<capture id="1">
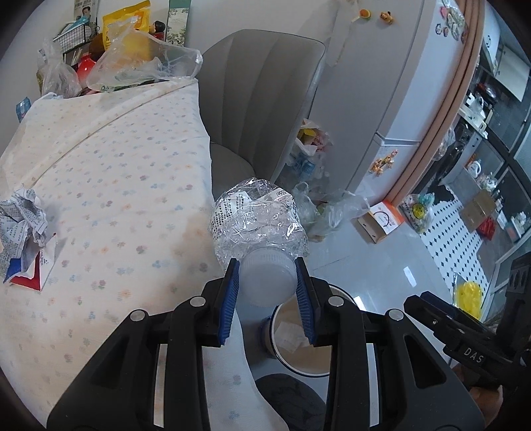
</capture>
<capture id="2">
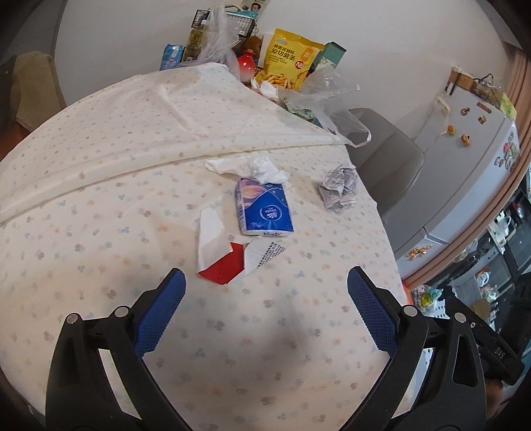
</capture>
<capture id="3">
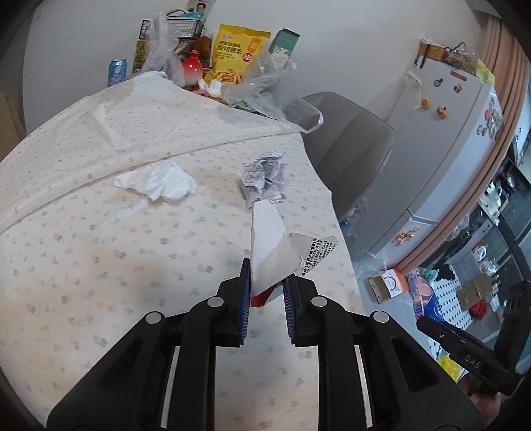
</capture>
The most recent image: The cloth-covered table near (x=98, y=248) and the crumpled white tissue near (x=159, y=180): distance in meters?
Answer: 0.102 m
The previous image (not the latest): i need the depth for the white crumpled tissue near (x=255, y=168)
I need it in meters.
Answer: 0.245 m
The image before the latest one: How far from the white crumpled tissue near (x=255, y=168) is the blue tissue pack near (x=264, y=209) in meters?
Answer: 0.061 m
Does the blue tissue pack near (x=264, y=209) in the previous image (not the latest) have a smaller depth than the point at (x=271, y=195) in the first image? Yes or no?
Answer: no
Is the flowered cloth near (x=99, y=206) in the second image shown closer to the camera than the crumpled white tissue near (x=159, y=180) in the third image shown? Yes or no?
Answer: yes
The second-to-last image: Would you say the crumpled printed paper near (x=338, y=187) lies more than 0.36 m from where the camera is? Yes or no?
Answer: no
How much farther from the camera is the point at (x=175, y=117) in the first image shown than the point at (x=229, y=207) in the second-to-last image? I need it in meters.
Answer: 0.055 m
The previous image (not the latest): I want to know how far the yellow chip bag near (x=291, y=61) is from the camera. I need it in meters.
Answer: 0.622 m
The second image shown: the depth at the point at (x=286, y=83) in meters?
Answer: 0.682 m
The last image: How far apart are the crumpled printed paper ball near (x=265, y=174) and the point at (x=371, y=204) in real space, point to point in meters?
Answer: 1.095 m
